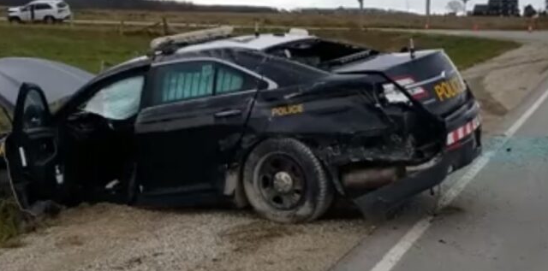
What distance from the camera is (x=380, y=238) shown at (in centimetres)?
722

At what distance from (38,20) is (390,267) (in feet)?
189

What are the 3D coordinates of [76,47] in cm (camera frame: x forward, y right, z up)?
(3877, -777, 347)

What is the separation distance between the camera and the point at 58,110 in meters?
8.65

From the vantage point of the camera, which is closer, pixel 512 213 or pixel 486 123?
pixel 512 213

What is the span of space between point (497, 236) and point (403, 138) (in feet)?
3.30

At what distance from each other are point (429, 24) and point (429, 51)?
187 ft

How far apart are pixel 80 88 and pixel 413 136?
321 cm

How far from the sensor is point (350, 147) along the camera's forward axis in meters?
7.51

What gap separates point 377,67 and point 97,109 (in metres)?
2.53

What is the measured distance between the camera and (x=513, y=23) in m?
67.1

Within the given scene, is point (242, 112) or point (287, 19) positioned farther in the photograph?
point (287, 19)

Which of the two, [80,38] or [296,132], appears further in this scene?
[80,38]

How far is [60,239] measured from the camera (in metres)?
7.72

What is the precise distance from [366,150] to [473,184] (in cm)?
206

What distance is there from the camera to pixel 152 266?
21.7 feet

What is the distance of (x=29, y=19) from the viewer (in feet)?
201

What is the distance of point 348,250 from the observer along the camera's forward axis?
6878 millimetres

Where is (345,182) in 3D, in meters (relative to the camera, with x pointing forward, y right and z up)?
(7.62, 0.56, -0.37)

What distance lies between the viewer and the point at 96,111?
861 centimetres

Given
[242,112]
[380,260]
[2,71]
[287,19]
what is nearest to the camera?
[380,260]

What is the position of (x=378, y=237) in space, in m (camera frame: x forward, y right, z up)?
(7.27, 0.78, -0.76)

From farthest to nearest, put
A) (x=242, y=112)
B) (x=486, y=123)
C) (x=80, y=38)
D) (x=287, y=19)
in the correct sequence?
1. (x=287, y=19)
2. (x=80, y=38)
3. (x=486, y=123)
4. (x=242, y=112)
